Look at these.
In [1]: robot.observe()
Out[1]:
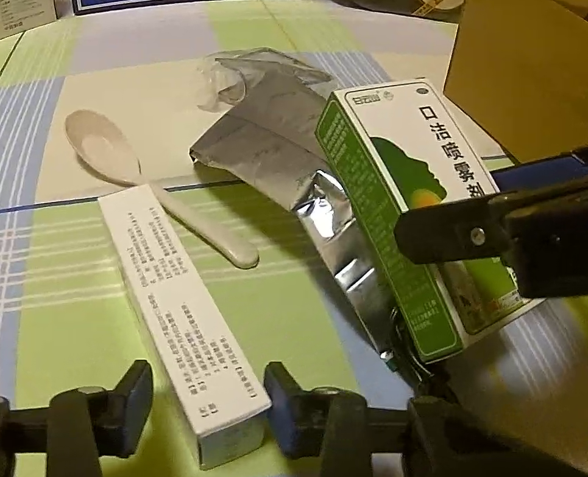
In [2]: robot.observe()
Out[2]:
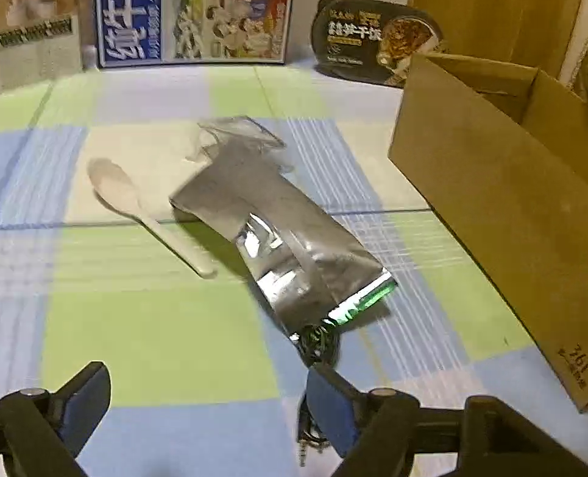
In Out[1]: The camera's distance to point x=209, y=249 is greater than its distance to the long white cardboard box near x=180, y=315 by 8.5 centimetres.
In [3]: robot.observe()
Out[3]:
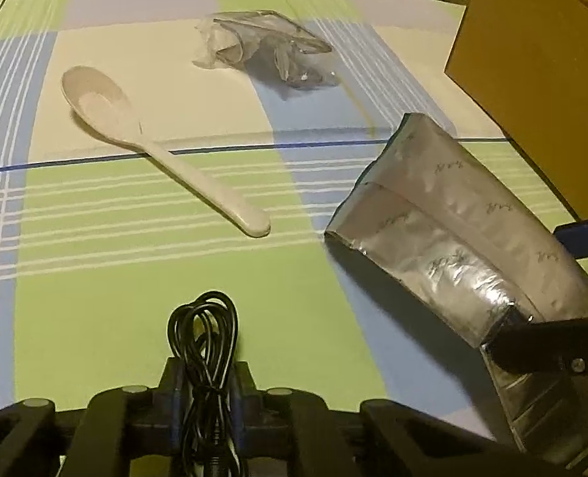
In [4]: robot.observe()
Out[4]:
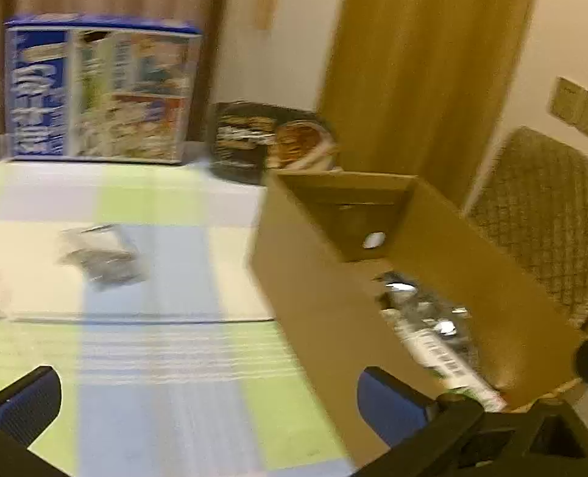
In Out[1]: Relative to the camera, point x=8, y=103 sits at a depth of 30.9 centimetres.
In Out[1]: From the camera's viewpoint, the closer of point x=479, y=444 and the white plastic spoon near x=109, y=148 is point x=479, y=444.
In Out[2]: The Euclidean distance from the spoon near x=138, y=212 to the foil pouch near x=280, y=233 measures 13.1 centimetres.
